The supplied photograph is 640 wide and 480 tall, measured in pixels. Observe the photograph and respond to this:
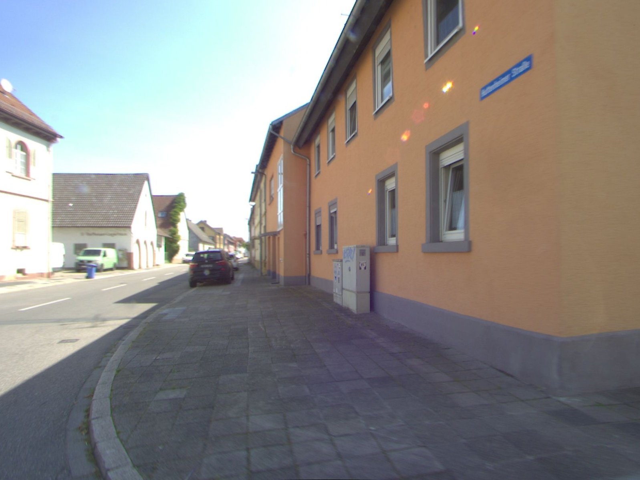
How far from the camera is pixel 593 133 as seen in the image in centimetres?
385

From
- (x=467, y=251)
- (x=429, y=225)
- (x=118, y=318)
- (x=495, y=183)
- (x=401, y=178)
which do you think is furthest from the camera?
(x=118, y=318)

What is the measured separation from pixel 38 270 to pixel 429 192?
24.7 m

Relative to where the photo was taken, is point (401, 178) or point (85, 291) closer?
point (401, 178)

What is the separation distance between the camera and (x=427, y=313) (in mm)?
6160

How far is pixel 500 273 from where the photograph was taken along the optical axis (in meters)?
4.50

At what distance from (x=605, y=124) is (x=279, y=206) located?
15.6m

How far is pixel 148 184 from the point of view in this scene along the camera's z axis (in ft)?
145

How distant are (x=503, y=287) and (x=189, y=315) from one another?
688cm

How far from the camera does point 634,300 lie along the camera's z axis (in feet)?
12.8

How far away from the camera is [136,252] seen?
132ft

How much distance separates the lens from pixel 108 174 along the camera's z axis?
143 feet

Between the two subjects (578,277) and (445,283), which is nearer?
(578,277)

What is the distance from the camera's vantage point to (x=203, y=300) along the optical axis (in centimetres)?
1217

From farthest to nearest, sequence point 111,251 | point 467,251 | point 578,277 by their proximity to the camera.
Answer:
point 111,251 → point 467,251 → point 578,277

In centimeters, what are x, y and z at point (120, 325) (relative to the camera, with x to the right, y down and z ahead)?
(-439, 181, 870)

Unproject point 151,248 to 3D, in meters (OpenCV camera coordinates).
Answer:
(-20.06, 0.99, 47.19)

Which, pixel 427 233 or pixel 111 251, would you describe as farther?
pixel 111 251

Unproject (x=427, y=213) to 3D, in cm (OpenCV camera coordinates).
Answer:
(172, -41, 626)

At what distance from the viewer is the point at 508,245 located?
14.4ft

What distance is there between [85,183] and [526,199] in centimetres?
4709

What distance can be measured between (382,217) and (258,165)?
17.5 m

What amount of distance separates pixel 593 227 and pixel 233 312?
7406mm
